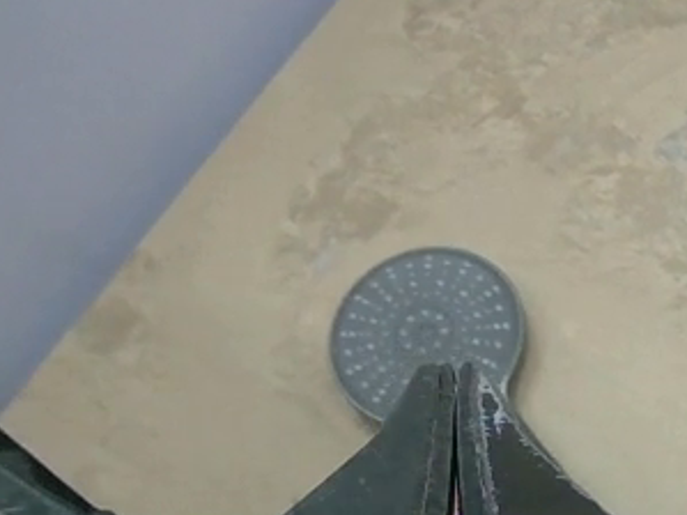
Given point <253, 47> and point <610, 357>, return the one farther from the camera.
point <253, 47>
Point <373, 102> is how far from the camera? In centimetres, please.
70.7 cm
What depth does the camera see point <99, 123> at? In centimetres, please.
69.2 cm
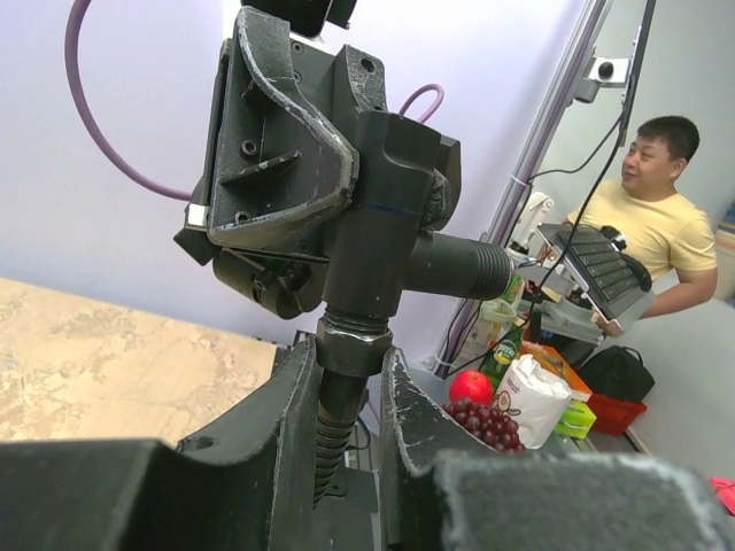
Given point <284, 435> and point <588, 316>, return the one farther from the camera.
point <588, 316>
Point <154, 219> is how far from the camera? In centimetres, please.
78.8 cm
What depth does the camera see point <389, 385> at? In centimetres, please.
10.5 cm
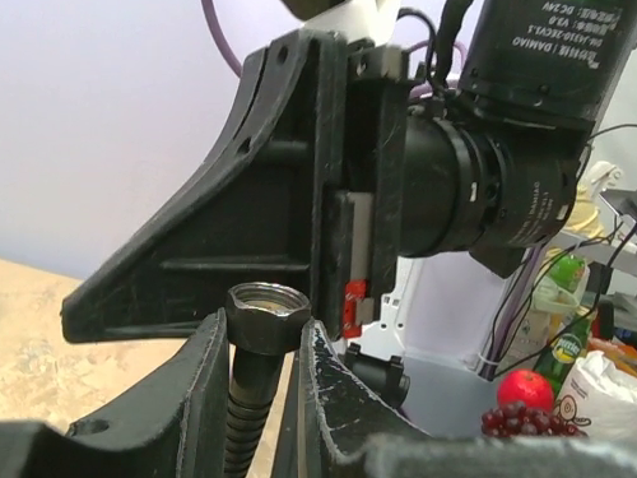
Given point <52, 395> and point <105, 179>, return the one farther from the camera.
point <105, 179>
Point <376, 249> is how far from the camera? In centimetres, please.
16.5 cm
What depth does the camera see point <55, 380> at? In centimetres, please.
60.2 cm
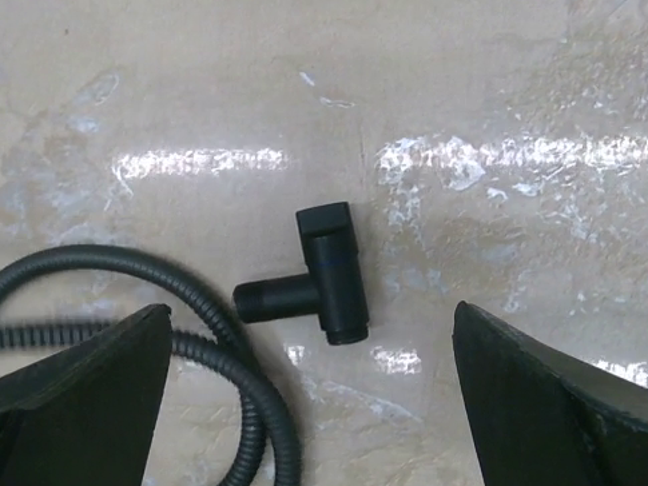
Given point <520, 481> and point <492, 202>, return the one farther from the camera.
point <492, 202>
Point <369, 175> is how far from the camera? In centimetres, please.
25.1 cm
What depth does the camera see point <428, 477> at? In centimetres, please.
25.4 cm
